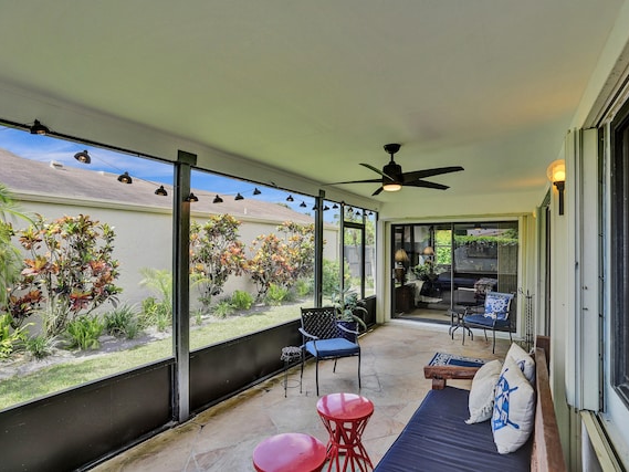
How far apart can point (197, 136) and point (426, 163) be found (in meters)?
2.39

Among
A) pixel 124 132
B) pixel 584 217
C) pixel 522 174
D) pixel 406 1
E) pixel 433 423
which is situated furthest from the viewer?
pixel 522 174

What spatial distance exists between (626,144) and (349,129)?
1.74 m

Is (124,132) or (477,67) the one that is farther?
(124,132)

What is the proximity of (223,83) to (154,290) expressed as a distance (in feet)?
6.51

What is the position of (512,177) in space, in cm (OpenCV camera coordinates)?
(261, -77, 464)

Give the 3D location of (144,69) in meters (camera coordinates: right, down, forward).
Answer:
(-0.90, -0.88, 1.86)

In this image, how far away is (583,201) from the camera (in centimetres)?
182

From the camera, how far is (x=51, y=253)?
2526 mm

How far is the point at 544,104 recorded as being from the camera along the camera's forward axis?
2303mm

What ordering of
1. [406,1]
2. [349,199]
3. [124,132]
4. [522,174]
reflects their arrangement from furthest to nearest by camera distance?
[349,199], [522,174], [124,132], [406,1]

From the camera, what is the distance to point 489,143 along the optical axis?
10.3 ft

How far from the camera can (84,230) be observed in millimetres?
2714

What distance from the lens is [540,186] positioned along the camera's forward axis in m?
5.27

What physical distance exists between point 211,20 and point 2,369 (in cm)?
250

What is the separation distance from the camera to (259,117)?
2564mm

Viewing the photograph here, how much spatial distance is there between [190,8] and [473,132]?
7.58 ft

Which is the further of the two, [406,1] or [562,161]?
[562,161]

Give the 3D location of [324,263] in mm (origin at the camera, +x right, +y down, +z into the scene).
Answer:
(154, 430, 5481)

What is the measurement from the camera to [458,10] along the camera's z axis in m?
1.38

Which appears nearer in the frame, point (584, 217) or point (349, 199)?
point (584, 217)

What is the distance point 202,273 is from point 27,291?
1451 millimetres

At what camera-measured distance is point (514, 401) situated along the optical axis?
6.04 ft
